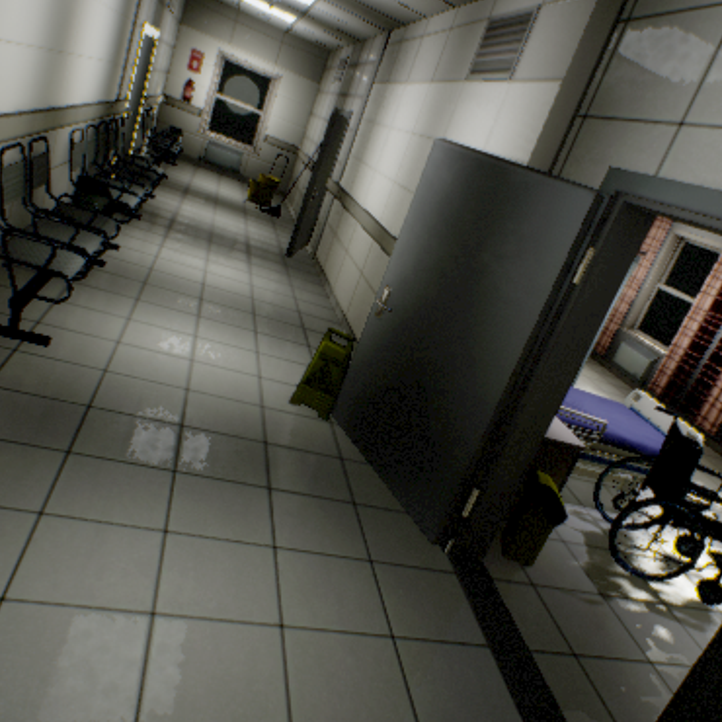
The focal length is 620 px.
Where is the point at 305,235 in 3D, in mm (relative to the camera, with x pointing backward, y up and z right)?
(-9746, 1916, -809)

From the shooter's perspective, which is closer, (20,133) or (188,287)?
(20,133)

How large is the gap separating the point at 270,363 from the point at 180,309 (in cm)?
105

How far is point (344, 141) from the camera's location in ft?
31.7

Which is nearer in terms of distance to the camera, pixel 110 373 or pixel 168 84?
pixel 110 373

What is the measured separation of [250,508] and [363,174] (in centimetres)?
556

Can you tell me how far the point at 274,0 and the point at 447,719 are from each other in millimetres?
9973

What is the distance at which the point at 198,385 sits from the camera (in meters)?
4.35

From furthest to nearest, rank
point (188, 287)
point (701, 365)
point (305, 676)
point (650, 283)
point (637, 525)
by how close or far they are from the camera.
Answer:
point (650, 283), point (701, 365), point (188, 287), point (637, 525), point (305, 676)

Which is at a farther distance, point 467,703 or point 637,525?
point 637,525

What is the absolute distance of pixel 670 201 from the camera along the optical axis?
244 cm

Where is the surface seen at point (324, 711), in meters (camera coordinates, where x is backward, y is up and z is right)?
(-2.25, -1.27, -0.12)

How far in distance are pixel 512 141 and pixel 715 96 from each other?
1.75m

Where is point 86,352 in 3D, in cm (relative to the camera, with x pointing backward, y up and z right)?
(-425, 5, -176)

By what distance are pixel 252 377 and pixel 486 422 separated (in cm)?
216

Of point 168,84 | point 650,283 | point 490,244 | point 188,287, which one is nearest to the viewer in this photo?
point 490,244

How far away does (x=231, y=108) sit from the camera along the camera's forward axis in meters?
14.3

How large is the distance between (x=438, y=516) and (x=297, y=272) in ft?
18.4

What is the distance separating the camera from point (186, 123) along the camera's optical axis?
14.2 m

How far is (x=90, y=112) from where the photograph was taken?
264 inches

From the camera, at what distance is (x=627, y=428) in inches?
188

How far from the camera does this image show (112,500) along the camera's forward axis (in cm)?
296

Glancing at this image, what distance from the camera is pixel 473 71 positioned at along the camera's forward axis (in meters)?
5.07
